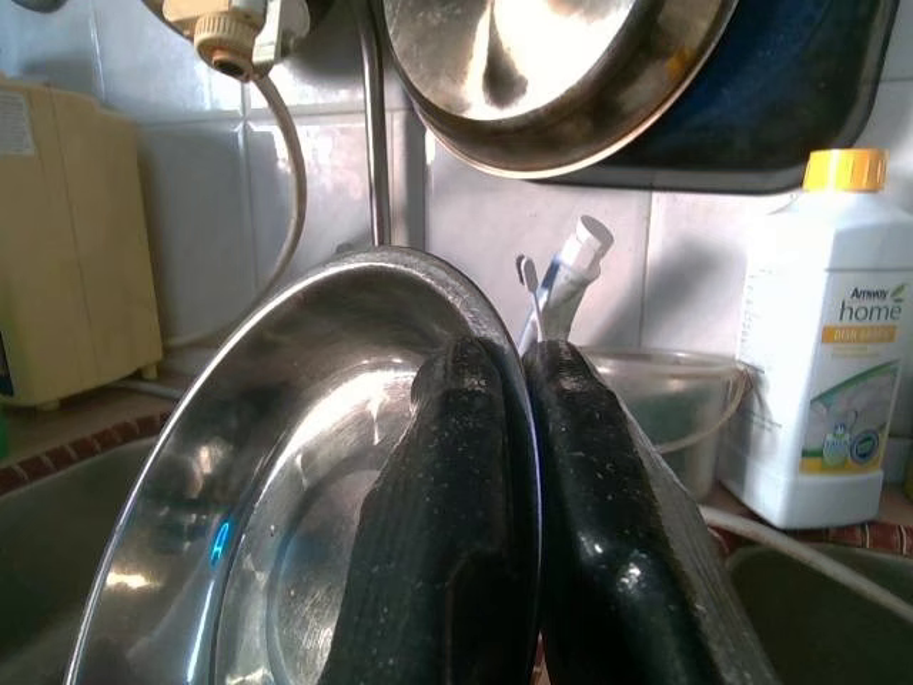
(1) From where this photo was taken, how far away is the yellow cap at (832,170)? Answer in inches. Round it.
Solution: Approximately 13 inches.
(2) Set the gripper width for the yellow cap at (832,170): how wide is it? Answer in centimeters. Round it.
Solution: About 2 centimeters.
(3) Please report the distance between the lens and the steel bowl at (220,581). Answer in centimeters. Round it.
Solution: It's 18 centimeters away.
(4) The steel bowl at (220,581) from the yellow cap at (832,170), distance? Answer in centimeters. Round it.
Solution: Best guess: 37 centimeters.
